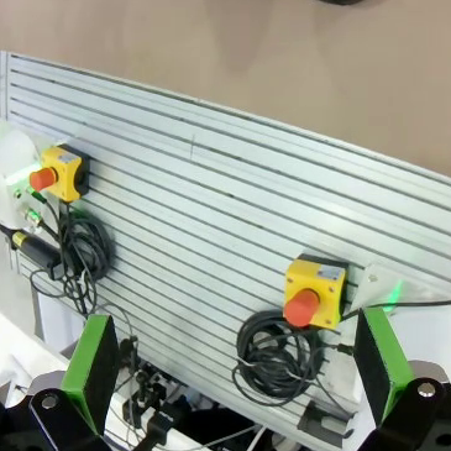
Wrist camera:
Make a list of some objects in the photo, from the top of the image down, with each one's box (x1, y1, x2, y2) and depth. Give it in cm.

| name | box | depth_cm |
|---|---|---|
| yellow object | [42, 147, 89, 203] | 75.4 |
| red object | [28, 168, 58, 192] | 73.1 |
| coiled black cable | [30, 201, 114, 319] | 84.8 |
| yellow object | [284, 255, 348, 329] | 55.9 |
| red object | [284, 289, 320, 327] | 53.9 |
| coiled black cable | [232, 310, 327, 407] | 67.7 |

